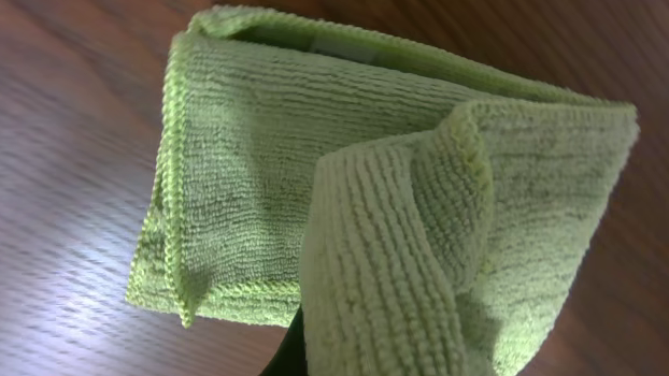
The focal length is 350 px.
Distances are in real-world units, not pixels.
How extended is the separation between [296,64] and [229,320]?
0.10 metres

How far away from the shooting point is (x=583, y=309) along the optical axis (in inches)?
7.50

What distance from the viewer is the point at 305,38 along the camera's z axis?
0.11m

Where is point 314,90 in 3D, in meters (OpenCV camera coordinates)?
(-0.006, -0.029, 0.105)

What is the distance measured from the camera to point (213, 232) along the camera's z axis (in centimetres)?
11.0

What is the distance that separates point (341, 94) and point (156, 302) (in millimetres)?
97

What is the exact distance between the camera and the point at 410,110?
0.370ft

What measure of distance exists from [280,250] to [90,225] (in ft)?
0.22

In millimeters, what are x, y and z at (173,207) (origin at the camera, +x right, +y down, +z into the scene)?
(-48, 6, 103)

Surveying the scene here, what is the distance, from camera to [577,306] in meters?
0.19

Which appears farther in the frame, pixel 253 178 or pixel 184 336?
pixel 184 336

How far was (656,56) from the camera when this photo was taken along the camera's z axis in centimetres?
15.6

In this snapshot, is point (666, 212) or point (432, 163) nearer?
point (432, 163)

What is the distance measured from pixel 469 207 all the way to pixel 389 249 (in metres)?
0.04

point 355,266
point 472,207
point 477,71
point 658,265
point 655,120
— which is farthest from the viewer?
point 658,265

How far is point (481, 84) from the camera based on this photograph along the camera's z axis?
0.13m

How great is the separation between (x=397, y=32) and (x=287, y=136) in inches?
2.28

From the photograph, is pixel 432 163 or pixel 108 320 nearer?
pixel 432 163

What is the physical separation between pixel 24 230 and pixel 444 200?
13.6cm

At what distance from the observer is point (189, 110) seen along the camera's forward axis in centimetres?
9.7

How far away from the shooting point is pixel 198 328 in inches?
5.46

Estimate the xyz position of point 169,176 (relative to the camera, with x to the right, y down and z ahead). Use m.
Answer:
(-0.048, -0.003, 0.101)

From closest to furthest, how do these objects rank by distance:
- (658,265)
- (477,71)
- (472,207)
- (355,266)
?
1. (355,266)
2. (472,207)
3. (477,71)
4. (658,265)
